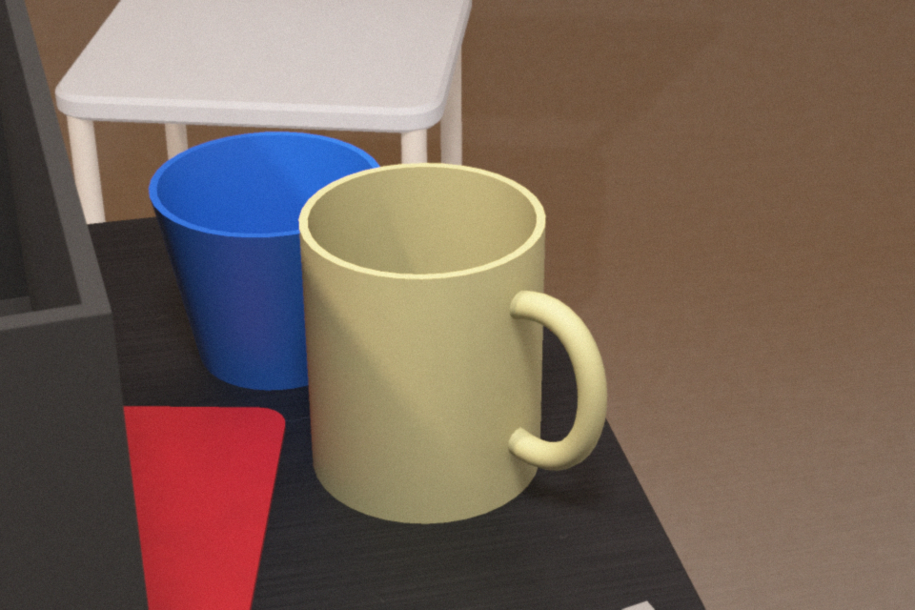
Input: How far is the mug at column 435, row 343 to point column 86, row 395?
A) 0.262 metres B) 1.453 metres C) 0.464 metres D) 0.821 metres
Output: A
Input: please estimate depth for the cup at column 247, row 270
A) 0.156 metres B) 0.657 metres C) 0.320 metres
Output: B
Input: Give an estimate of the distance between the cup at column 247, row 270 and point column 687, row 537.
A) 0.665 metres B) 1.405 metres C) 2.969 metres
Output: B
Input: Looking at this photo, what's the depth of the mug at column 435, row 343?
A) 0.302 metres B) 0.585 metres C) 1.134 metres
Output: B
Input: Point column 656, row 241 is how far from the camera?
A) 2.595 metres B) 1.214 metres
Output: A
Input: Tell me how far into the scene point column 86, row 395 sits, measured from the camera.
A) 0.094 metres B) 0.176 metres C) 0.330 metres
Output: C
Input: Is the distance from the camera to point column 687, row 537 smaller than the distance from the camera to point column 421, row 264?
A) Yes B) No
Output: B
